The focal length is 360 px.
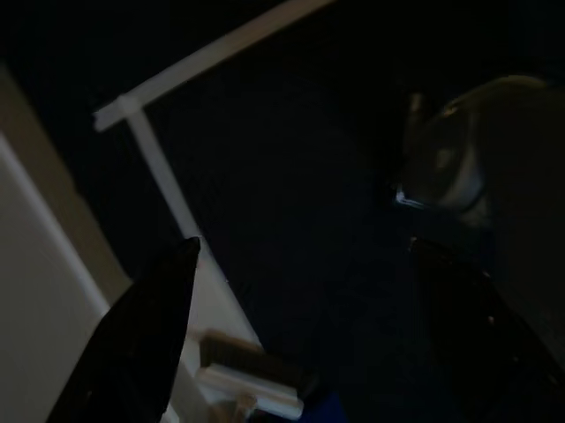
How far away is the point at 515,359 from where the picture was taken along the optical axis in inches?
2.59

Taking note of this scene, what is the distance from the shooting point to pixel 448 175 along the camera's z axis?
25.7cm

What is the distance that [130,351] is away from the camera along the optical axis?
0.221 feet
